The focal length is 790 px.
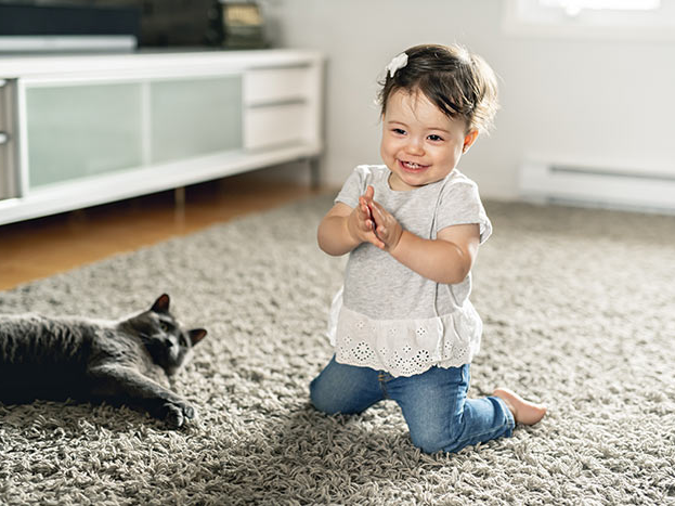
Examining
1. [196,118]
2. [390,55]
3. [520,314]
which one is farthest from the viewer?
[390,55]

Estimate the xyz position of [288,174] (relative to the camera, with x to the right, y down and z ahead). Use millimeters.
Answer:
(-243, -389, 3912)

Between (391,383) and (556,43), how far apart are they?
2.44m

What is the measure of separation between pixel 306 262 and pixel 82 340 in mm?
1071

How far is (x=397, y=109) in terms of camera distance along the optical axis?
3.98ft

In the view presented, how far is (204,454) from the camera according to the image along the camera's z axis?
1.22 meters

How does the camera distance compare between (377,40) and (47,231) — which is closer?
(47,231)

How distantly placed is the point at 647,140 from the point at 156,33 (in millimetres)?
2141

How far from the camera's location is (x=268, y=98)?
133 inches

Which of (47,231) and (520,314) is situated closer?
(520,314)

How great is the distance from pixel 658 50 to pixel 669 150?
0.40 m

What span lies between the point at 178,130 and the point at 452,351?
6.30 ft

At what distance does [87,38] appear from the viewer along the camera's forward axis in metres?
2.61

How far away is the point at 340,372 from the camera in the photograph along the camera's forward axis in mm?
1352

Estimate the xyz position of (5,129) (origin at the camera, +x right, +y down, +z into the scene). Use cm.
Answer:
(-94, -35, 221)

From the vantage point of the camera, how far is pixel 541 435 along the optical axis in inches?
52.8

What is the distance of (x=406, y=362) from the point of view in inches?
49.1

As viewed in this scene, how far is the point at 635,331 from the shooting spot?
1.89 meters

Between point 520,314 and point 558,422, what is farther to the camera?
point 520,314

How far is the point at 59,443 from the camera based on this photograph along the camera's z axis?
1236 mm

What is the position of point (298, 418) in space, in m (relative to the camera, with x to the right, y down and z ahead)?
(-0.07, 0.29, 1.36)

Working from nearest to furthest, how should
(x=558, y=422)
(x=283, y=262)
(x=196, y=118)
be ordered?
1. (x=558, y=422)
2. (x=283, y=262)
3. (x=196, y=118)

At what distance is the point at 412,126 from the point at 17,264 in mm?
1543
